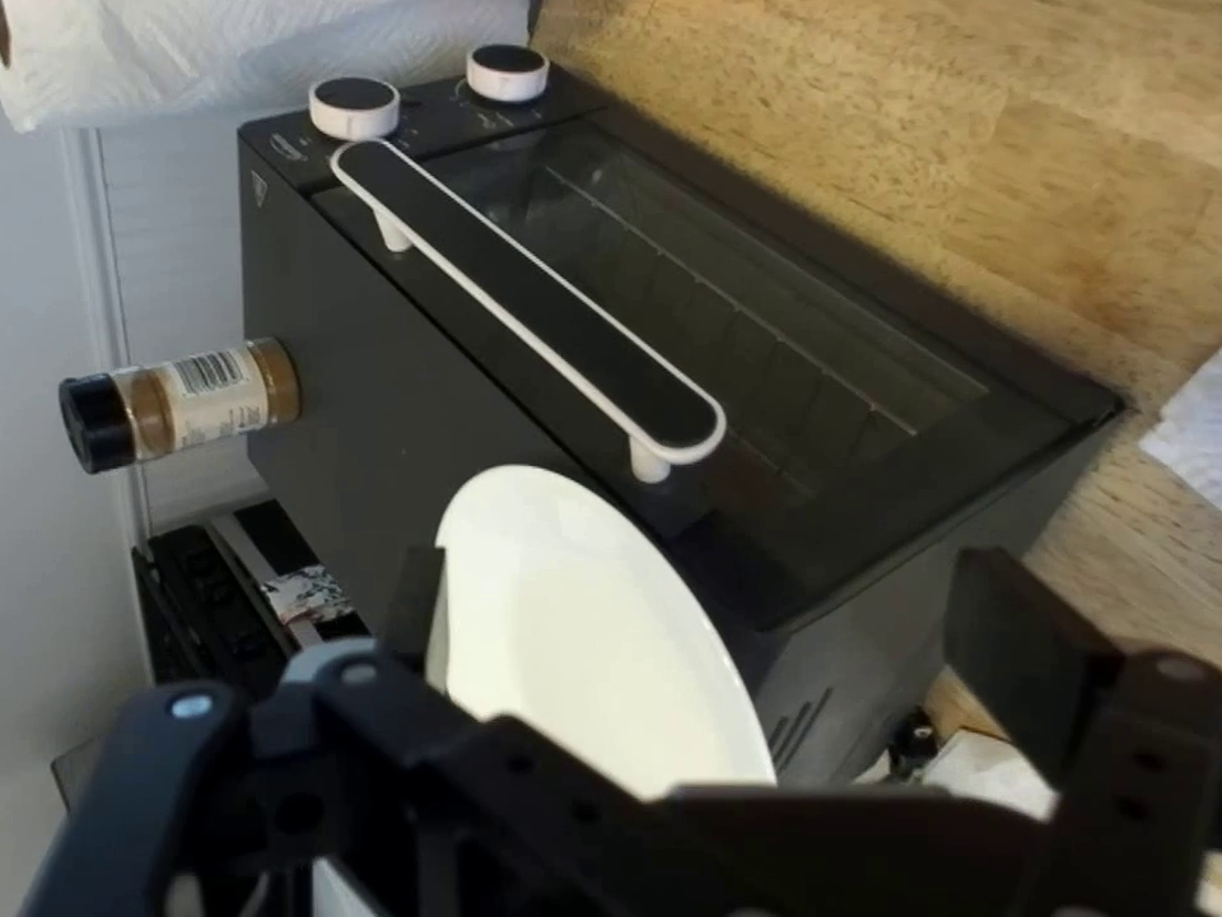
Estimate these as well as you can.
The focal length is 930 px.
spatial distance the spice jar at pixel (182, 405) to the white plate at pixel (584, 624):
23.0 centimetres
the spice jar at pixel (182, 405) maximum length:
10.4 centimetres
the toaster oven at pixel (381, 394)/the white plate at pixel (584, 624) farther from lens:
the toaster oven
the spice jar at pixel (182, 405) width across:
4.0 centimetres
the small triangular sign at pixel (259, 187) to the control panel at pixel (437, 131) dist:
8.9 centimetres
